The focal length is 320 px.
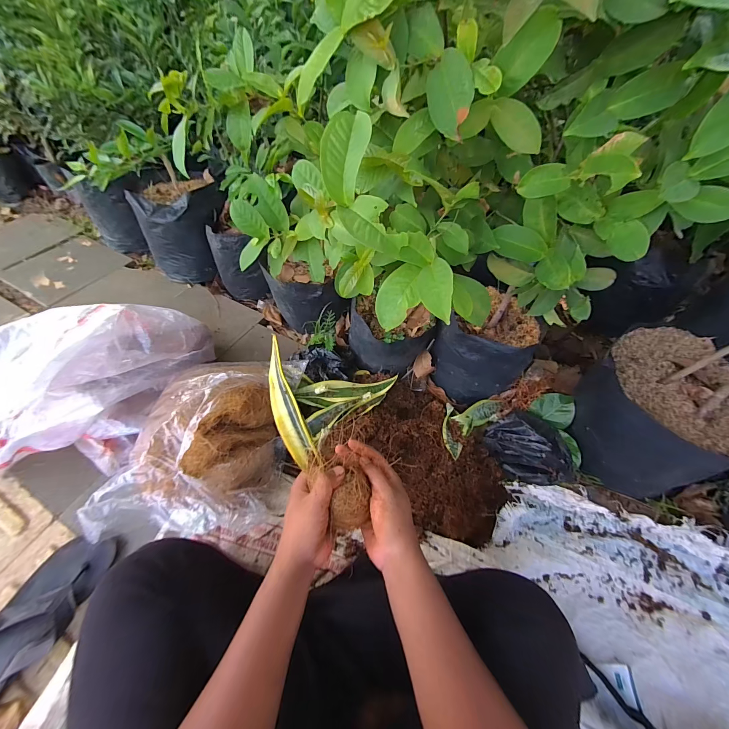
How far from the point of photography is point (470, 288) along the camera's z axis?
1.271 ft

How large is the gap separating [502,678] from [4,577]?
84.4cm

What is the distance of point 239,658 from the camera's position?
31.2cm

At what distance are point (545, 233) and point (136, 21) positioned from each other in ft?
3.203

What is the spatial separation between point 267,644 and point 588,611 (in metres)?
0.559

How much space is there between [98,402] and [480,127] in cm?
78.1

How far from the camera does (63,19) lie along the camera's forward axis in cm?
60.1

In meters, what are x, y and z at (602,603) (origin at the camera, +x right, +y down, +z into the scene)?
(0.419, 0.420, 0.561)

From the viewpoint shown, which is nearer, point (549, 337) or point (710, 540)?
point (710, 540)

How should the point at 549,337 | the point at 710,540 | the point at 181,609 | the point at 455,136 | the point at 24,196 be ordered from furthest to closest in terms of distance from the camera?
the point at 24,196
the point at 549,337
the point at 710,540
the point at 181,609
the point at 455,136

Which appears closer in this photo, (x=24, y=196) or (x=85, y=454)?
(x=85, y=454)

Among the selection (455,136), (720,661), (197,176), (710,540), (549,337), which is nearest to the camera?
(455,136)

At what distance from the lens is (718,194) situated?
1.135ft

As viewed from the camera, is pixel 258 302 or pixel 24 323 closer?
pixel 24 323

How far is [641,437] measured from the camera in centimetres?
54.1

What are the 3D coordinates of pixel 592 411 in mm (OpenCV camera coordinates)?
(438, 91, 613)

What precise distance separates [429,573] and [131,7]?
1.205 metres

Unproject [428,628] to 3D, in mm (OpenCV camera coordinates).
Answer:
(68, 278, 336)

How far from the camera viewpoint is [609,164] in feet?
1.057

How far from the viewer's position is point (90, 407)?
0.627 m

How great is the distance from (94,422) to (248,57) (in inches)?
27.29

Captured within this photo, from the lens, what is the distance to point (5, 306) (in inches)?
40.00

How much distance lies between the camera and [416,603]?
0.345 metres
